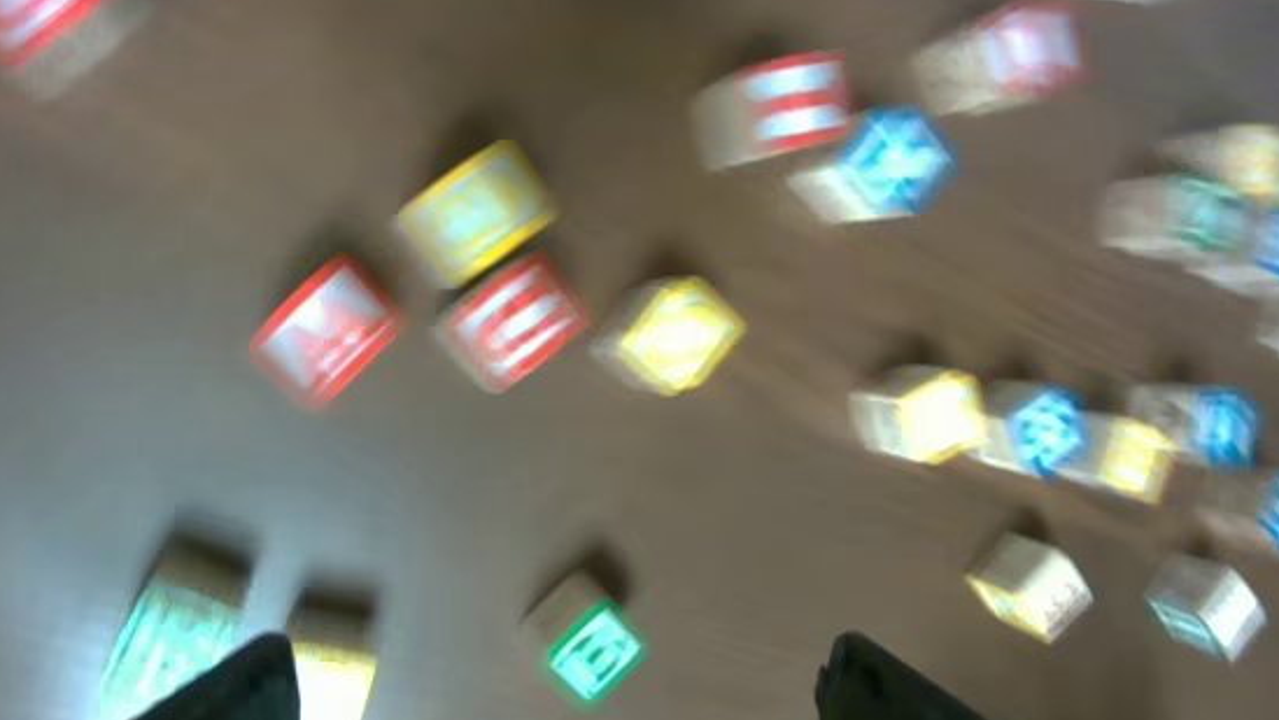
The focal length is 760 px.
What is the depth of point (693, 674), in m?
0.323
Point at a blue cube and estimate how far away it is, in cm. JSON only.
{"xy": [898, 164], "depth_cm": 28.2}
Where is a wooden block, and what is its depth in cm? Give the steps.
Location: (1026, 581)
Edges: (1000, 618), (1064, 553)
Size in pixels = √((1064 - 1000)² + (618 - 553)²) = 91 px
Real size ≈ 4.2 cm
Depth = focal length × real size / size in pixels = 760 × 4.2 / 91 = 35.1 cm
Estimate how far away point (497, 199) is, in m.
0.242
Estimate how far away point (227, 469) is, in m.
0.258
